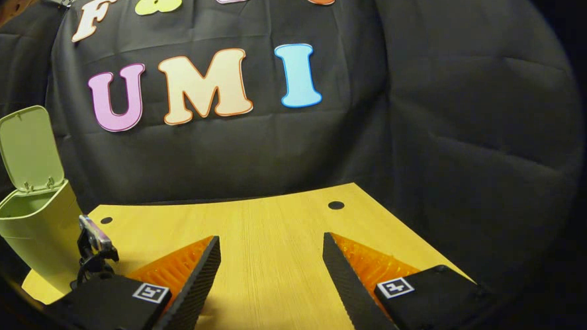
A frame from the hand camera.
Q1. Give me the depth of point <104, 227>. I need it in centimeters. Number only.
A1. 48.9

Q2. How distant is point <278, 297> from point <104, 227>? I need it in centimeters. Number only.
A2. 62.4

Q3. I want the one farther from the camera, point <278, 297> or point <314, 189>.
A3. point <314, 189>

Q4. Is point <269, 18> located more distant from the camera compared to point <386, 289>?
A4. yes

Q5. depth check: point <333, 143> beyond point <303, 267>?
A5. yes

